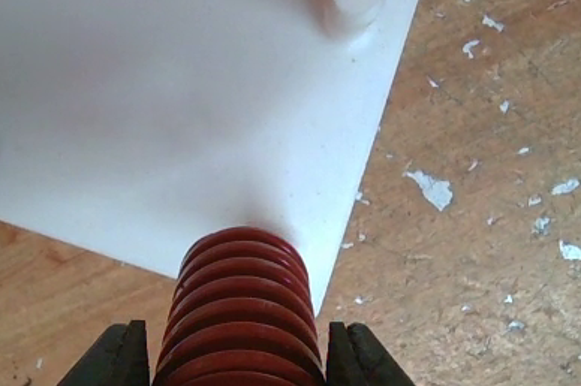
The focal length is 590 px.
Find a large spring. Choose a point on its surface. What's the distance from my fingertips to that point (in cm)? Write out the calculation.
Where the fingertips would meet: pixel (239, 352), depth ≈ 9.5 cm
Large spring: pixel (240, 382), depth ≈ 8.2 cm
Ahead = object depth − fingertip depth = 8.2 − 9.5 = -1.3 cm
Right of the fingertips ≈ 0.0 cm
Down from the fingertips ≈ 0.0 cm
Total distance = √(ahead² + right² + down²) = √((-1.3)² + 0.0² + 0.0²) = 1.3 cm
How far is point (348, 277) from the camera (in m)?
0.210
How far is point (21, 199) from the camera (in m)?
0.211
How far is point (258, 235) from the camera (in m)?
0.124
